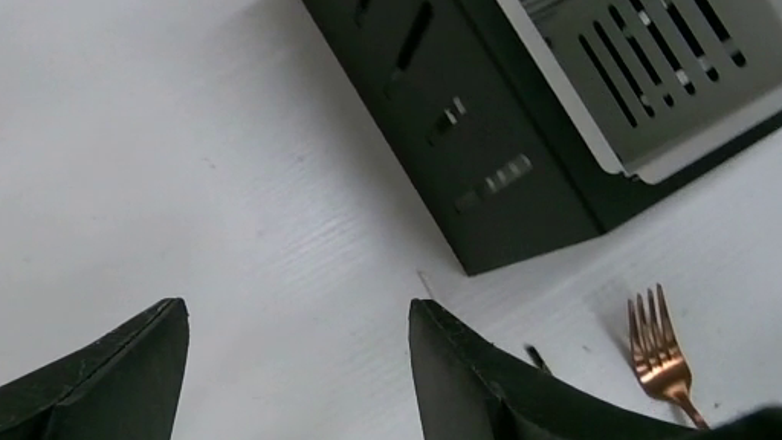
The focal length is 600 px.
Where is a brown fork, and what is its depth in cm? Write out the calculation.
Pixel: (660, 367)
Edges: (636, 372), (683, 356)
Span in the image = √((683 − 636)² + (372 − 356)²) = 50 px
Actual span ≈ 2.5 cm
Distance = focal length × actual span ÷ span in the image = 600 × 2.5 ÷ 50 = 30.0 cm
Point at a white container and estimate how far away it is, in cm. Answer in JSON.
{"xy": [660, 38], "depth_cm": 24.3}
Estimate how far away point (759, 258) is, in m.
0.32
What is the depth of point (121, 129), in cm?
30.3
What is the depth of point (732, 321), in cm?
31.2
